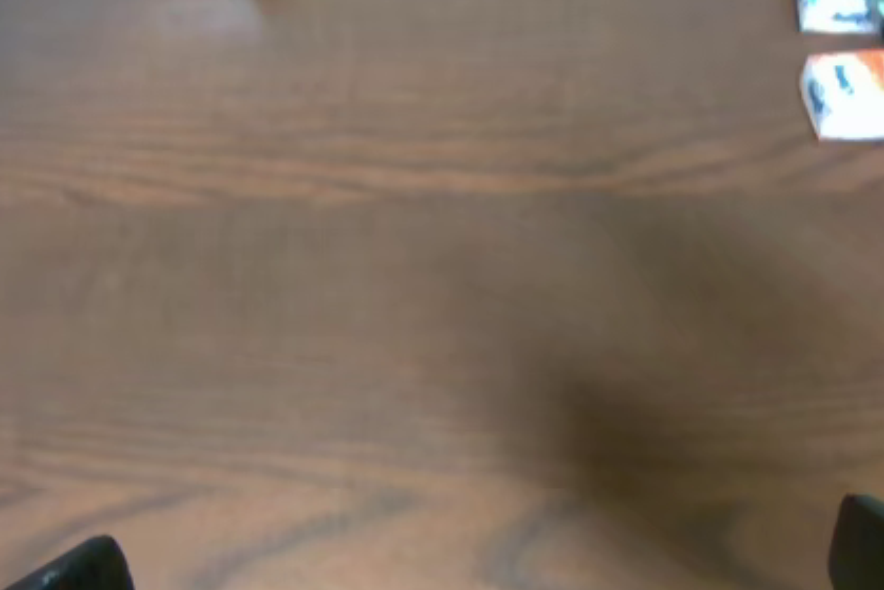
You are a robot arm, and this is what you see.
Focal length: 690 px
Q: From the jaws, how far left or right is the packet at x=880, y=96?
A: Estimate: 0.239 m to the right.
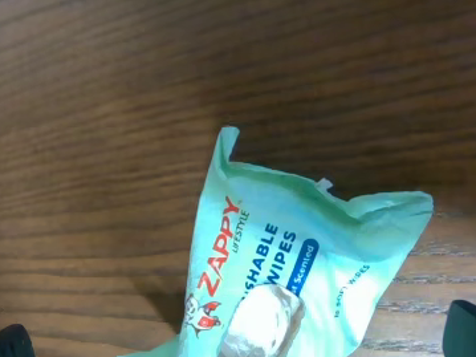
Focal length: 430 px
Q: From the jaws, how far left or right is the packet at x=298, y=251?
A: Estimate: 0.021 m to the right.
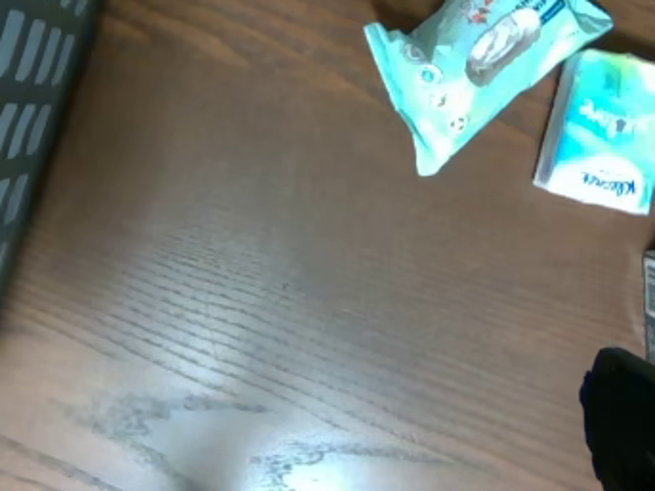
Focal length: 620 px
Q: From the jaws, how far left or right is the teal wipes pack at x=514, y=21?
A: Estimate: 0.112 m to the right.
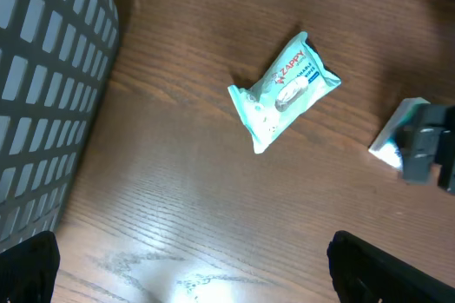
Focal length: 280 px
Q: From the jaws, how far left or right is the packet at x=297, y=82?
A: Estimate: 0.112 m to the right.
